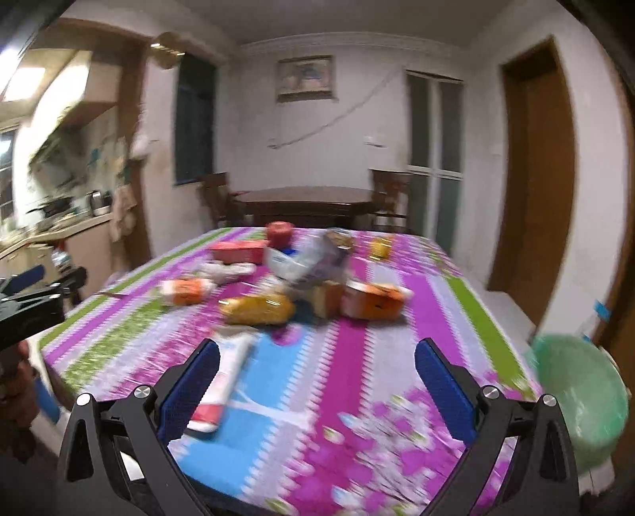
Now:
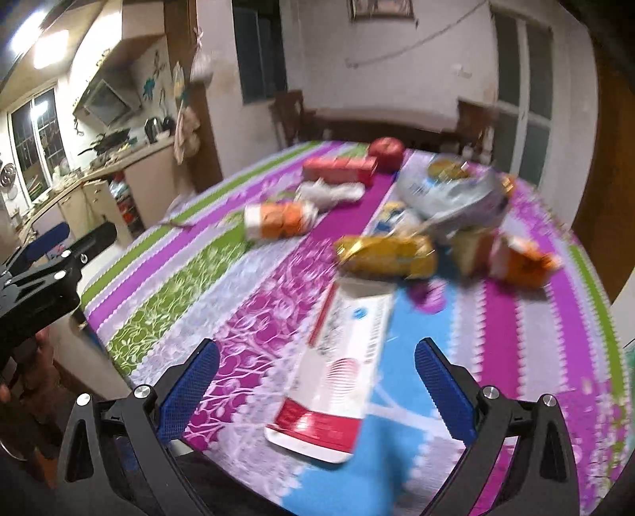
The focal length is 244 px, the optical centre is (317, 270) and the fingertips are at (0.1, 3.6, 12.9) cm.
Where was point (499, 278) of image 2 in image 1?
[352, 316]
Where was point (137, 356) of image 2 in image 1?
[85, 380]
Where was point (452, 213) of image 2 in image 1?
[300, 273]
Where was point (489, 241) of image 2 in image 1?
[338, 289]
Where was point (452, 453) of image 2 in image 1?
[297, 433]
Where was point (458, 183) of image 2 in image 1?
[306, 250]
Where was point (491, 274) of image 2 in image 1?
[344, 313]
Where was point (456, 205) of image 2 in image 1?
[302, 266]
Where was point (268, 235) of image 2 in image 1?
[178, 302]
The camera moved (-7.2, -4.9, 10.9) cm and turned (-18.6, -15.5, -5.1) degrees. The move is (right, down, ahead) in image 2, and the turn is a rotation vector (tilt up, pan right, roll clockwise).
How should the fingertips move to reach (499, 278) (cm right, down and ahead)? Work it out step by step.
Match in image 1: (352, 316)
Lens distortion: too large to triangulate
Estimated depth ≈ 23.6 cm
Right of the camera ≈ 22.1 cm
Down from the camera ≈ 1.0 cm
Offset = (right, down, depth) − fingertips = (22.1, 1.0, 23.6) − (0.1, 3.6, 12.9) = (22.0, -2.6, 10.7) cm
Would closing now pinch that exact spot? no
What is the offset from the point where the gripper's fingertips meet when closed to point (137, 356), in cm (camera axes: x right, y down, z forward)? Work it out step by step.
Match in image 1: (85, 380)
Lens distortion: too large to triangulate
Estimated depth ≈ 20.4 cm
Right of the camera ≈ -20.1 cm
Down from the camera ≈ 9.6 cm
Offset = (right, down, depth) − fingertips = (-20.1, 9.6, 20.4) − (0.1, 3.6, 12.9) = (-20.2, 6.0, 7.5) cm
Would closing now pinch that exact spot? no
